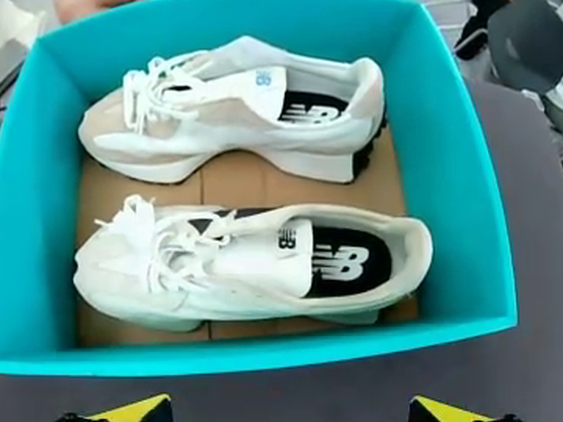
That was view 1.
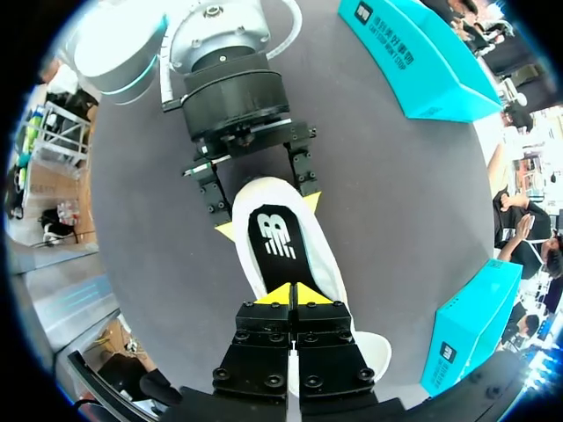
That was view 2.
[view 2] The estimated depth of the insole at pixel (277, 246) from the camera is 203 millimeters.
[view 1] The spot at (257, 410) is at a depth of 267 millimeters.
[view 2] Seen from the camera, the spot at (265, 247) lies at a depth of 202 millimeters.
